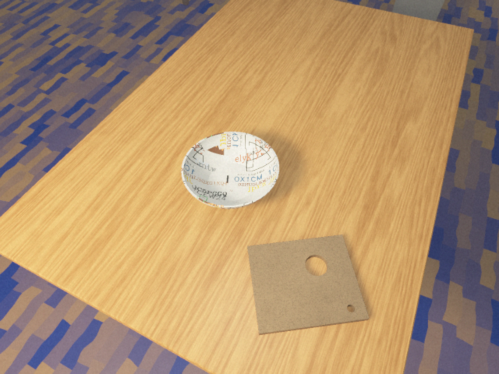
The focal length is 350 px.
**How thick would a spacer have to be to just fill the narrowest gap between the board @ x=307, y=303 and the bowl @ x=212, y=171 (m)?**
0.063 meters

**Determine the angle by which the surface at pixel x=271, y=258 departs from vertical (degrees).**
90°

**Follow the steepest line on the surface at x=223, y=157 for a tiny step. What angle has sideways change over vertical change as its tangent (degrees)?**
53°

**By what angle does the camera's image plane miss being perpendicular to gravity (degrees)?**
36°

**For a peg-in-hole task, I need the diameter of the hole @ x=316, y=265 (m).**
0.035 meters

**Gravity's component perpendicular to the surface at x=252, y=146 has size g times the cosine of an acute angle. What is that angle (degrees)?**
52°

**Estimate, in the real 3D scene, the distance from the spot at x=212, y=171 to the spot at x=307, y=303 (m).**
0.292 meters

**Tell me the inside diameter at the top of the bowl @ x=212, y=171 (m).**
0.164 meters

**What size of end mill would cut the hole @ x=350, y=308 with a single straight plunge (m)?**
0.011 meters

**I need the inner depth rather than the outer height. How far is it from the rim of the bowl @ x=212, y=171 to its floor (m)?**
0.042 meters

